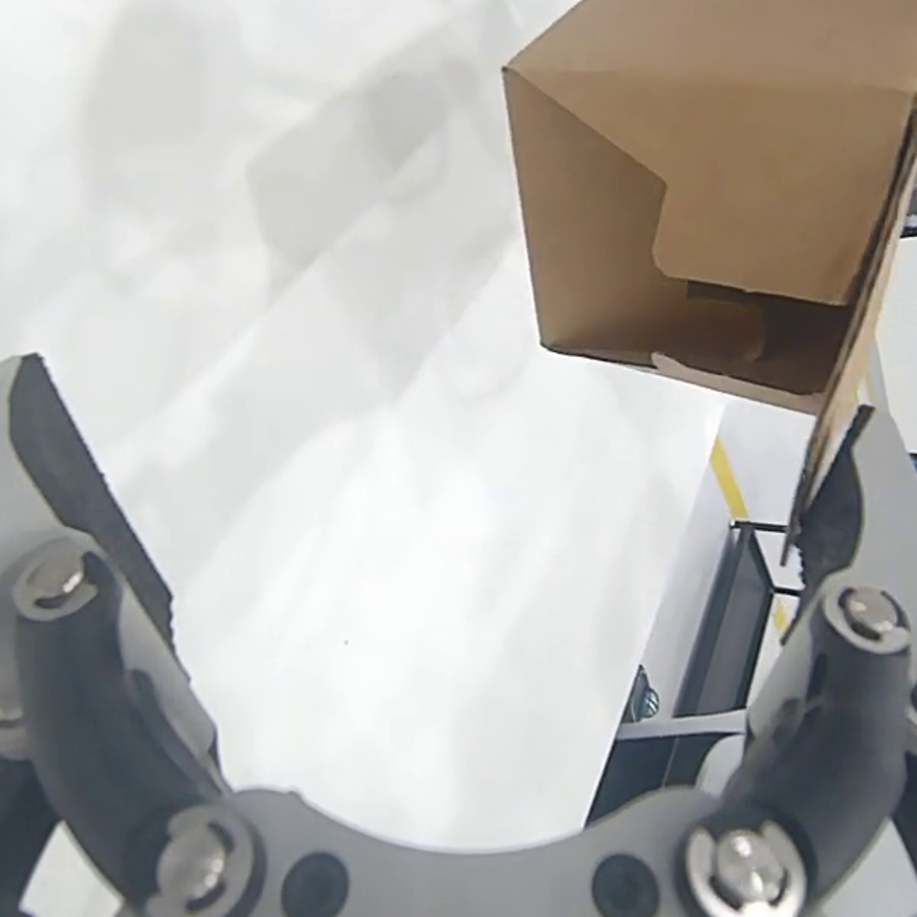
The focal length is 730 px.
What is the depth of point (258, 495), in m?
0.229
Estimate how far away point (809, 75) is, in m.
0.122
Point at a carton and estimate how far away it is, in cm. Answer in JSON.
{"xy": [755, 140], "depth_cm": 12.8}
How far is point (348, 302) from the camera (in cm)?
26.1
